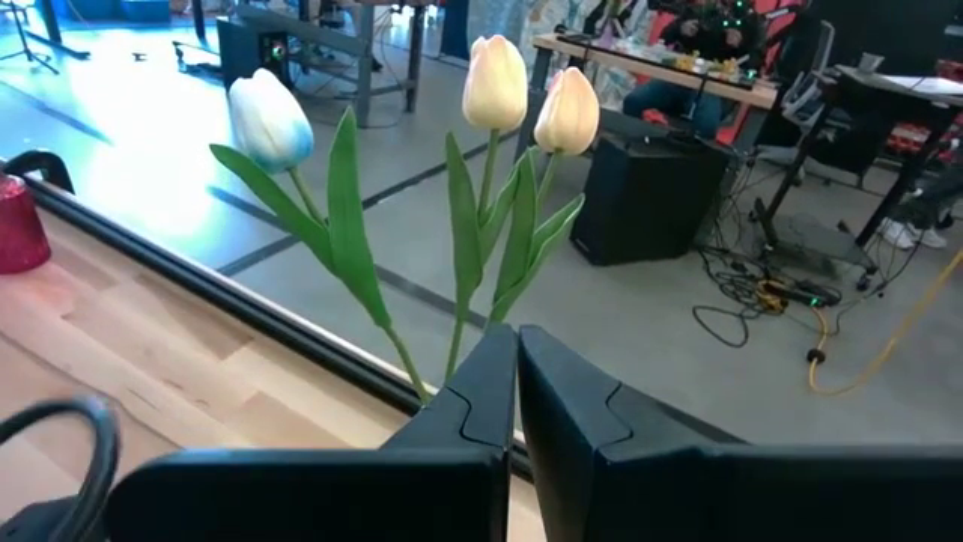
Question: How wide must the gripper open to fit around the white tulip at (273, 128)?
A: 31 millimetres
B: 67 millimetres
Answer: A

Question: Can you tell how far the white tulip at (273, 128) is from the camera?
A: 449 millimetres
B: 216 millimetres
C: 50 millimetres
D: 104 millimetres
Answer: B

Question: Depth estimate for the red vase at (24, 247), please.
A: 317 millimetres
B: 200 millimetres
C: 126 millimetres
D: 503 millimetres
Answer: D

